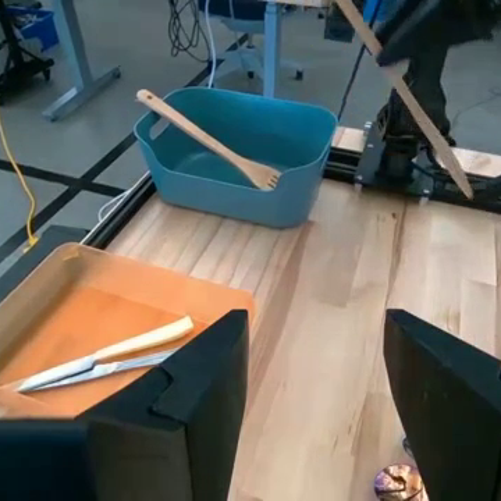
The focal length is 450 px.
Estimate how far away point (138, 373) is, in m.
0.489
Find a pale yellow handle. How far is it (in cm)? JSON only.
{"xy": [164, 334], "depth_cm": 50.8}
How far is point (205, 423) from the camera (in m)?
0.066
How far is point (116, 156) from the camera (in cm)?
233.0
